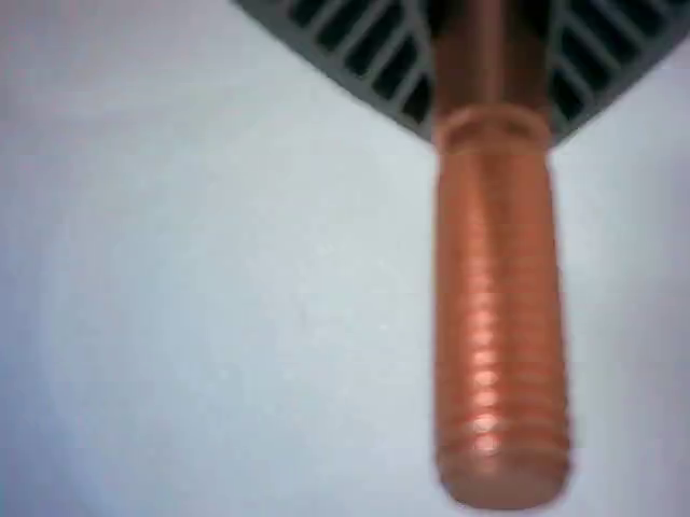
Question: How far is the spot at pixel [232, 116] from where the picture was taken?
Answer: About 127 mm from the camera.

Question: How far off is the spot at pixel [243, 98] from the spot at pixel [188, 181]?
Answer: Somewhere around 29 mm.

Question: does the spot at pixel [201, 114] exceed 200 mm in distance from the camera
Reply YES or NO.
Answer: NO

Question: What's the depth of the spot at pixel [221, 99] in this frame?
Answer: I'd say 124 mm.

